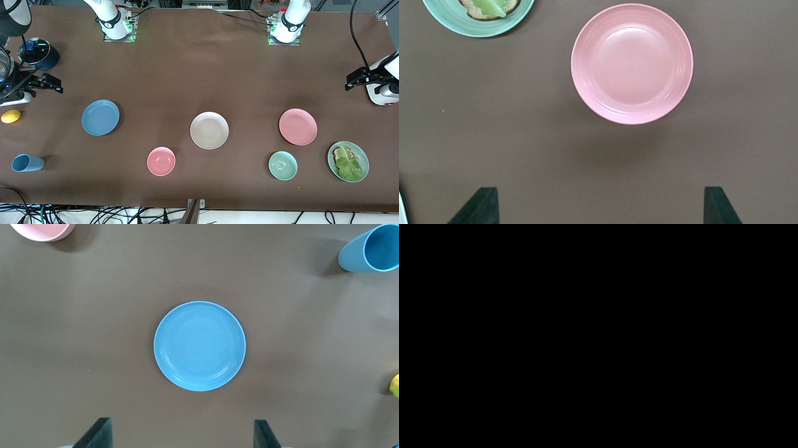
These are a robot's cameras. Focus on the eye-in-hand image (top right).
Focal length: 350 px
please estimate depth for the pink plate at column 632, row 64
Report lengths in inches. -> 22.9 inches
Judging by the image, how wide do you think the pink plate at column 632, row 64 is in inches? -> 7.8 inches
